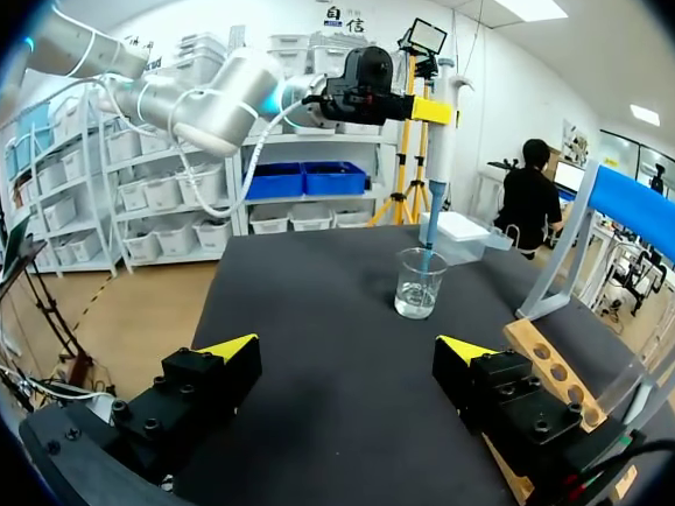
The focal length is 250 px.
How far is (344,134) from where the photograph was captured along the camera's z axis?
1541mm

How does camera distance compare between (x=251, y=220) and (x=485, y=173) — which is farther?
(x=485, y=173)

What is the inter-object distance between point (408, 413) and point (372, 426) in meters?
0.039

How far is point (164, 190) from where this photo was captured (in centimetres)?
137.7

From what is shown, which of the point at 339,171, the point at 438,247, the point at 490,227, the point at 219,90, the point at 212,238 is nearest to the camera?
the point at 219,90

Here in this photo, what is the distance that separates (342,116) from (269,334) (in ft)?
0.993

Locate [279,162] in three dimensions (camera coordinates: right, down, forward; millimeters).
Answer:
(-522, -798, 2040)

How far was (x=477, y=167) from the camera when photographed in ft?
7.756

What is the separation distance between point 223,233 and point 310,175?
0.782 meters

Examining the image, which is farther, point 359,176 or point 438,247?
point 359,176

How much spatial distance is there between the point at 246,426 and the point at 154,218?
225.1cm

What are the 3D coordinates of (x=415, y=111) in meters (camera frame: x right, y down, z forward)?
(0.078, -0.145, 0.212)

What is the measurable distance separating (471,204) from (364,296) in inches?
109.01

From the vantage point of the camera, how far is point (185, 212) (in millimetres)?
1817

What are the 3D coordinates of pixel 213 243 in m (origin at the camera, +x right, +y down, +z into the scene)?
(-0.956, -0.076, 1.734)

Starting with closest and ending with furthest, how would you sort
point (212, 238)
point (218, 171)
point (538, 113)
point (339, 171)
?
point (218, 171) → point (212, 238) → point (339, 171) → point (538, 113)

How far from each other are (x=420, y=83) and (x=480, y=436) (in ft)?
8.195

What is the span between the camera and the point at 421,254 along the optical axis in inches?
12.88

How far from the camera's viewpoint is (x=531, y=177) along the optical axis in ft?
3.803

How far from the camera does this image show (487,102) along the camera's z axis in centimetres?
200.3

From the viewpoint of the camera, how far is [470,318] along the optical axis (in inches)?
12.50

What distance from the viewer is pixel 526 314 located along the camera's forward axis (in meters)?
0.292

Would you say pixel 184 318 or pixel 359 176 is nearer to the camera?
pixel 184 318
